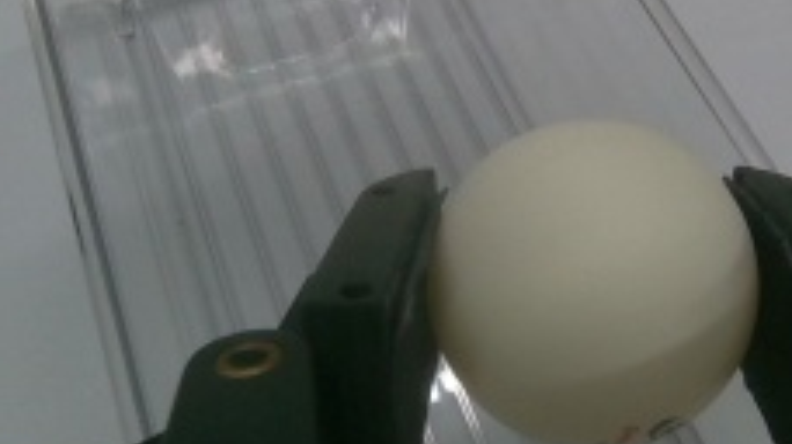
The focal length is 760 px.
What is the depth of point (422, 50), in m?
0.21
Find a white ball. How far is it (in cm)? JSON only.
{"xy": [620, 331], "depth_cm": 7.8}
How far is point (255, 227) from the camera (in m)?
0.18
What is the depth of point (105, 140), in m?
0.19
